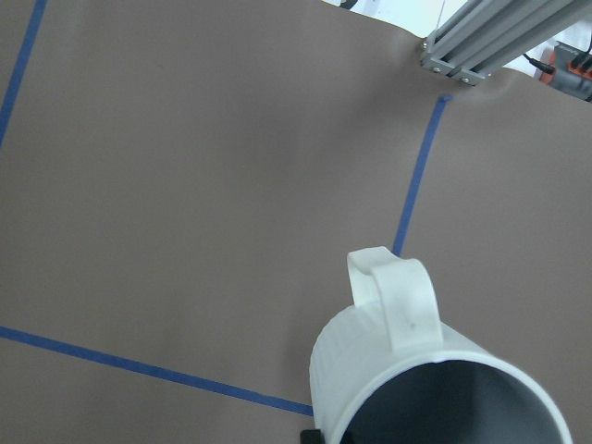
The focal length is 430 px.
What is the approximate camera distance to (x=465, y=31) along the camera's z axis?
36.4cm

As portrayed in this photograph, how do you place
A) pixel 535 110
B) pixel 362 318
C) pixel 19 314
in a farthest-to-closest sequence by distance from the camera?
1. pixel 535 110
2. pixel 19 314
3. pixel 362 318

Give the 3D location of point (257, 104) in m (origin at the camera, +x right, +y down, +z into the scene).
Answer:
(-0.039, -0.119, 0.429)

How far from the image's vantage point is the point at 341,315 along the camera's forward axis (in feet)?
0.653

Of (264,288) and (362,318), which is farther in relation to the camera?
(264,288)

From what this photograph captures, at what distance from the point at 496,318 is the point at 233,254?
287mm

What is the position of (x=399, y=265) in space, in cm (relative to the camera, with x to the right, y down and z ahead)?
(3.7, 1.5, 15.6)

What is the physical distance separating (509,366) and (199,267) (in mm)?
310

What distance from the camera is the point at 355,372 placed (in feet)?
0.507

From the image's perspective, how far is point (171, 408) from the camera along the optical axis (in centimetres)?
41.8

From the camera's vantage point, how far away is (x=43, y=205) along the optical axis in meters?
0.404

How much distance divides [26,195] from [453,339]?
1.313 feet

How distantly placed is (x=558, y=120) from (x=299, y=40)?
0.293m

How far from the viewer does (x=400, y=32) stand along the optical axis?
442 millimetres

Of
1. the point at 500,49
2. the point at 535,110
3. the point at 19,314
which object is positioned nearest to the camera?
the point at 500,49

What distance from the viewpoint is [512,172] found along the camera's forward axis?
46.1 cm

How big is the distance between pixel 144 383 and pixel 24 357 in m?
0.113

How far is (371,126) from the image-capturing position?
44.3 cm

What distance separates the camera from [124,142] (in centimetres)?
41.3

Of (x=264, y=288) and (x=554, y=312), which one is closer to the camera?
(x=264, y=288)

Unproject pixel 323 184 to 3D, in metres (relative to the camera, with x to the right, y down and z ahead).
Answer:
(0.027, -0.041, 0.437)

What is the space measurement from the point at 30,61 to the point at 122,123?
10.1 cm

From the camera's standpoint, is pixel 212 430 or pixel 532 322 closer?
pixel 212 430
